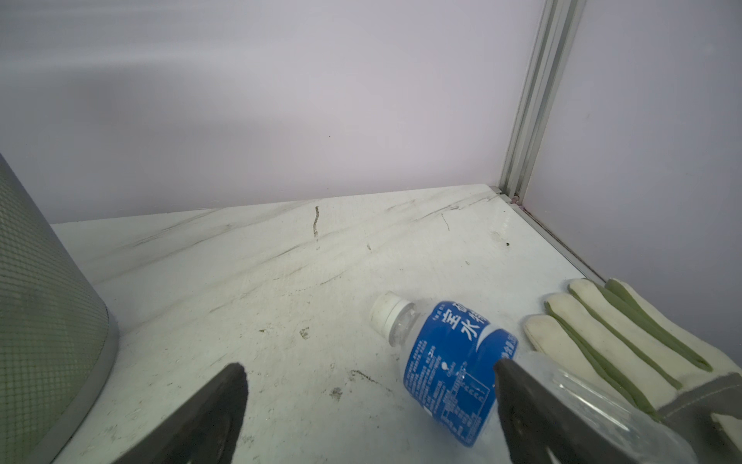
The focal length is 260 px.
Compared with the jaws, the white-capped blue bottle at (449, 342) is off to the right.
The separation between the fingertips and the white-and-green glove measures 21 centimeters.
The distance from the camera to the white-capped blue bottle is 15 centimeters.
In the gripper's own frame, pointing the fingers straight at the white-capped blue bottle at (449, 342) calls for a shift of 5 centimeters right and 4 centimeters down.
